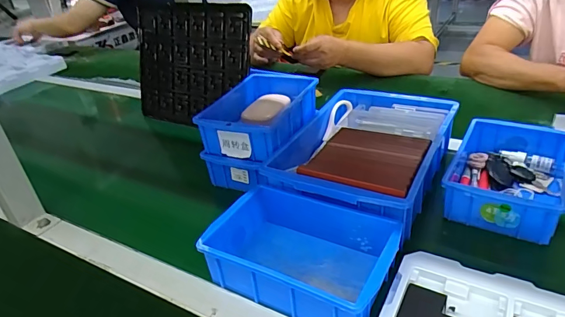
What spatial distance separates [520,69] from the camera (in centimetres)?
83.9

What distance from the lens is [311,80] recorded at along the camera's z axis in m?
0.709

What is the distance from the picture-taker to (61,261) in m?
0.539

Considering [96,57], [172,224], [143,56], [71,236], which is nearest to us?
[71,236]

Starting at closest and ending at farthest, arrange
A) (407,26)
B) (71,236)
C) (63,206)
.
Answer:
1. (71,236)
2. (63,206)
3. (407,26)

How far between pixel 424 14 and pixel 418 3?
3.7cm

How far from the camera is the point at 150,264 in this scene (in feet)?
1.667

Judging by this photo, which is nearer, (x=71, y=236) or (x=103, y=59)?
(x=71, y=236)

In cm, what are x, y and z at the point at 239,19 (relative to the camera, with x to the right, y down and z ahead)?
(-8.5, -27.5, 79.5)

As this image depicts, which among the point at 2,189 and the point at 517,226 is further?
the point at 2,189

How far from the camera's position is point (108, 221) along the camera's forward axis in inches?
29.67

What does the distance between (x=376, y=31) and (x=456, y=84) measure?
32.2 centimetres

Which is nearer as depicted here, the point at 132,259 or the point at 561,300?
the point at 561,300

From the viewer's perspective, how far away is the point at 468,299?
1.379ft

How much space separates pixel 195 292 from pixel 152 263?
0.256 feet

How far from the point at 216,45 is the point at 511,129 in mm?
572

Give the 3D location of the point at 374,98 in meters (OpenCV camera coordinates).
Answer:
(0.166, -0.108, 0.725)

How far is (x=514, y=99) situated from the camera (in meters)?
0.837

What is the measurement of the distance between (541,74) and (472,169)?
35.4 cm

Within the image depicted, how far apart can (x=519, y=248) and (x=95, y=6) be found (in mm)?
1925

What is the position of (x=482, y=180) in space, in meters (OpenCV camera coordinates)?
(0.292, 0.033, 0.588)

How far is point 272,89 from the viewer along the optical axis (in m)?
0.773

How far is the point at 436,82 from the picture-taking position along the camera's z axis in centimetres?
94.9
